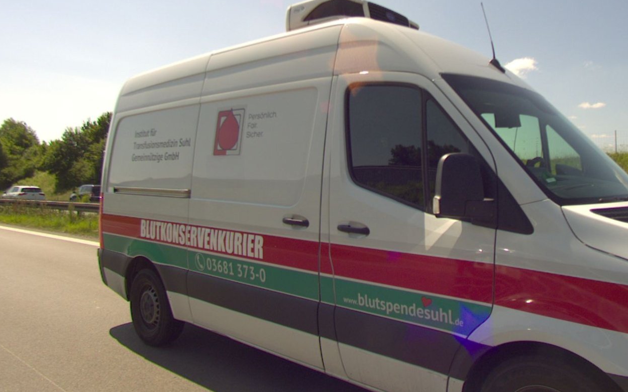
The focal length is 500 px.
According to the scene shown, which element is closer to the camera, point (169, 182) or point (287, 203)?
point (287, 203)

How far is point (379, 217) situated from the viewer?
3.57 metres

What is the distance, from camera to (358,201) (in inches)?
151

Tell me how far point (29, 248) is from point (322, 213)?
1134 cm

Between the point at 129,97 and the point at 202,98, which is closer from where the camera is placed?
the point at 202,98

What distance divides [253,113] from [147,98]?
1103 millimetres

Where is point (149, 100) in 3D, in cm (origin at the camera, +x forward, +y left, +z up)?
(486, 155, 89)

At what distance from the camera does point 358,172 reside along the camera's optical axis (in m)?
5.12

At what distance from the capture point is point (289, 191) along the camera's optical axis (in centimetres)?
384

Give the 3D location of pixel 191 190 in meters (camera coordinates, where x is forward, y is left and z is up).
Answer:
(4.54, 1.07, 0.04)

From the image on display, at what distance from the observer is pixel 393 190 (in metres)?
4.84

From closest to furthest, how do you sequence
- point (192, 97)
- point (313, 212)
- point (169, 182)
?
point (313, 212) → point (192, 97) → point (169, 182)

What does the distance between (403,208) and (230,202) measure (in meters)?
1.67

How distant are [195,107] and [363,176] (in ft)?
5.87

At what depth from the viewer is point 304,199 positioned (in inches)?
145

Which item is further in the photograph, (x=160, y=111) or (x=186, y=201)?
(x=160, y=111)

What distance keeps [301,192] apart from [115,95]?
104 inches

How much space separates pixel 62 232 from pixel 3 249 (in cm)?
377

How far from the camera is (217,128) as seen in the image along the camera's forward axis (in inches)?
163

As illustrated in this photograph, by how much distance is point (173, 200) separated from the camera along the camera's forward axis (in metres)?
4.35

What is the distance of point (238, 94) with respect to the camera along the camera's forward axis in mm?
4719

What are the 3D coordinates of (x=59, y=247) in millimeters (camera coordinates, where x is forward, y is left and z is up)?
(12677, 6096, -1182)

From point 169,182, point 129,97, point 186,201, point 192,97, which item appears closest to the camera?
point 186,201
